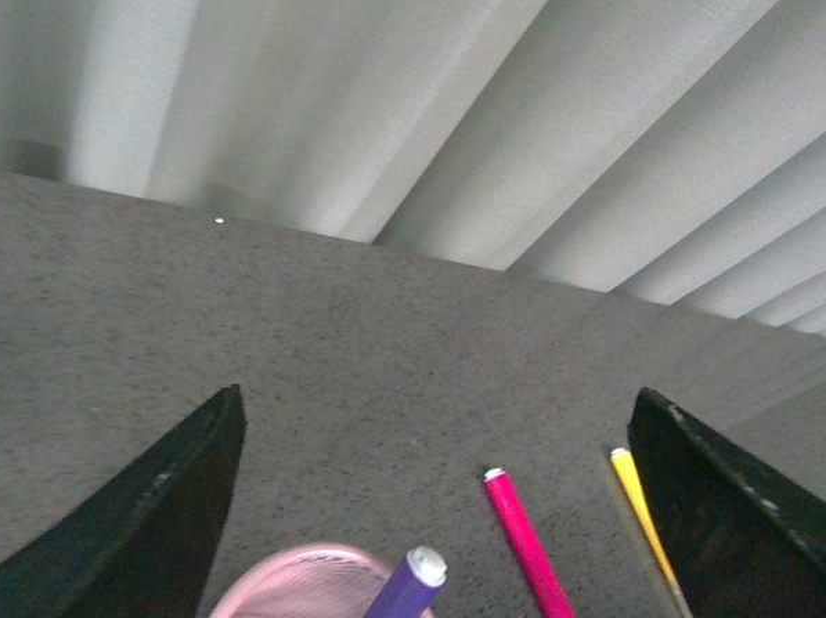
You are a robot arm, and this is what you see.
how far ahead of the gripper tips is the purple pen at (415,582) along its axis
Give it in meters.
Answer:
roughly 0.027 m
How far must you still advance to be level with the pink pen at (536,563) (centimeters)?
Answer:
roughly 13.5 cm
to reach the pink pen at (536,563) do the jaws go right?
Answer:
yep
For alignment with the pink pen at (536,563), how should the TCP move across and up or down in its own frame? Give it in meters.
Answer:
0.086 m right and 0.247 m down
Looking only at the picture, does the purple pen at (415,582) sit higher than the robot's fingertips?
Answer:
nope
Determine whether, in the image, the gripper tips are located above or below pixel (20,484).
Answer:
above
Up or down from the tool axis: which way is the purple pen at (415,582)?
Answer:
down
